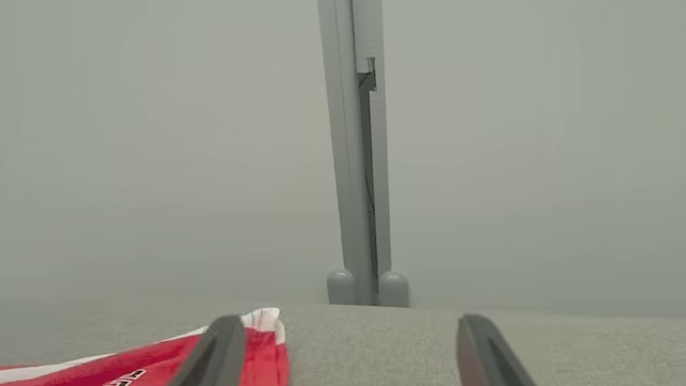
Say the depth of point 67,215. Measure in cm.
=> About 77.9 cm.
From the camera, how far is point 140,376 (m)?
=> About 0.242 m.
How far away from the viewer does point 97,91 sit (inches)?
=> About 27.7 in.
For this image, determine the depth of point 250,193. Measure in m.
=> About 0.702 m.
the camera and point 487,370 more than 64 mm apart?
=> Yep.
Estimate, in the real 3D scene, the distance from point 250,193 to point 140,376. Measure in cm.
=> About 46.9 cm.
